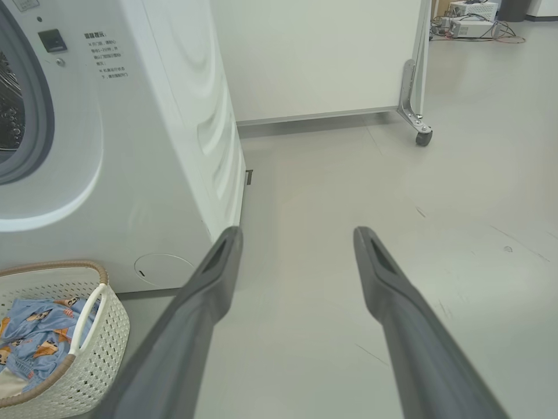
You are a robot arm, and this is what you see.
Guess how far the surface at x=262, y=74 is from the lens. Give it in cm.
About 94.7 centimeters.
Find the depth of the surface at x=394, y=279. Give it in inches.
About 3.4 inches.
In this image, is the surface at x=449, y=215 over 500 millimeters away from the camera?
Yes.
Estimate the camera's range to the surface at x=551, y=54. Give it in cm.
About 156.2 centimeters.
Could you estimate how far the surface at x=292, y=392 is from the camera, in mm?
About 425 millimeters.
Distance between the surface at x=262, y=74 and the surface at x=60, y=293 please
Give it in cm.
About 80.8 centimeters.
